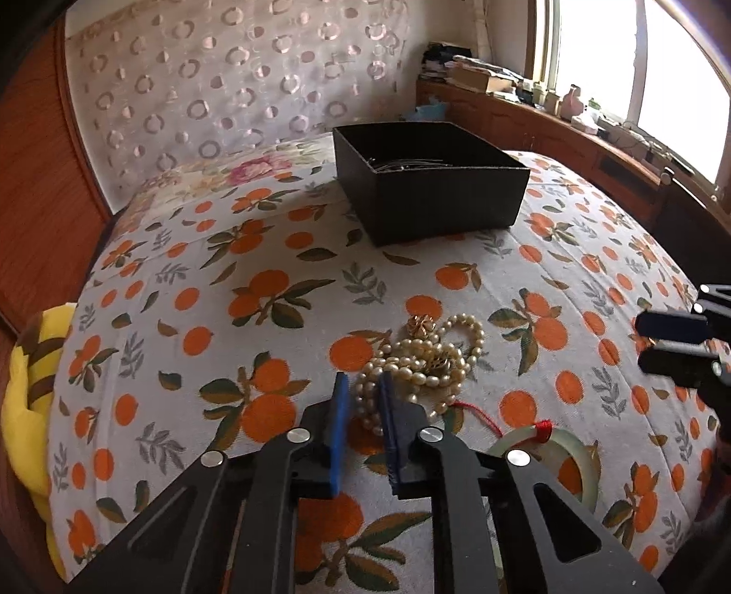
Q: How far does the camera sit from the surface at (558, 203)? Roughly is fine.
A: About 258 mm
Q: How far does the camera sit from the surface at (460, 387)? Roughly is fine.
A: About 123 mm
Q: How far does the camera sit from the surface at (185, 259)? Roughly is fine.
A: About 199 mm
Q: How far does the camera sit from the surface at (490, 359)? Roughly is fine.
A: About 136 mm
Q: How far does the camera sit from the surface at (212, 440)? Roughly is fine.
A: About 108 mm
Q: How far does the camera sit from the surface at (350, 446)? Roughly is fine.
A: About 110 mm
